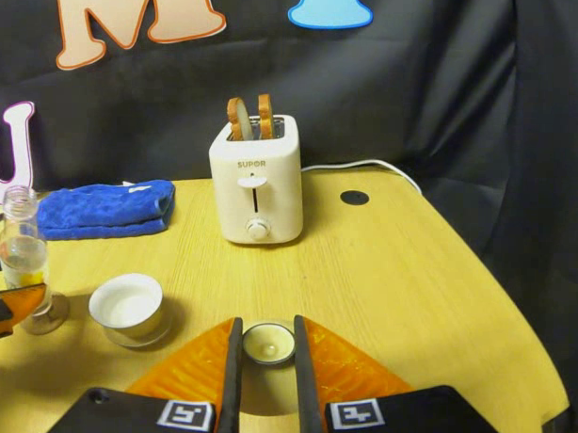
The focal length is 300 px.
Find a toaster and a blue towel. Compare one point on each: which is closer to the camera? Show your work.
Toaster: at (256, 163), depth ≈ 38.4 cm
Blue towel: at (89, 212), depth ≈ 52.9 cm
Depths: 38.4 < 52.9
Answer: toaster
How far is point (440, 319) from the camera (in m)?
0.28
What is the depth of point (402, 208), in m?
0.51
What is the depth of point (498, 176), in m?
0.58
